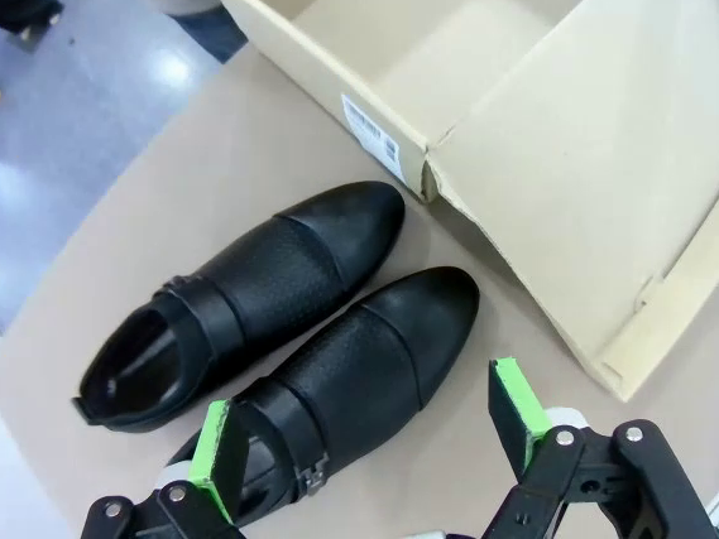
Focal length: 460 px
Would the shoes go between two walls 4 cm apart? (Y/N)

N

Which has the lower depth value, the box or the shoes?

the shoes

